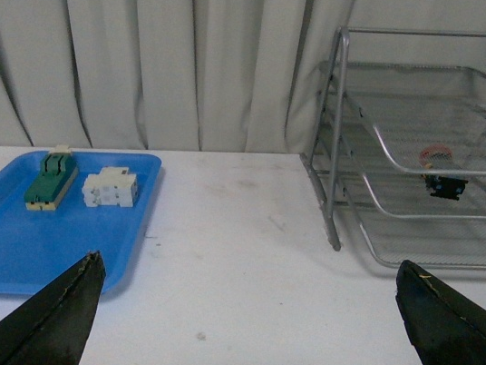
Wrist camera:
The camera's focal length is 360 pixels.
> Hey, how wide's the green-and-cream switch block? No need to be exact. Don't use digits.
five centimetres
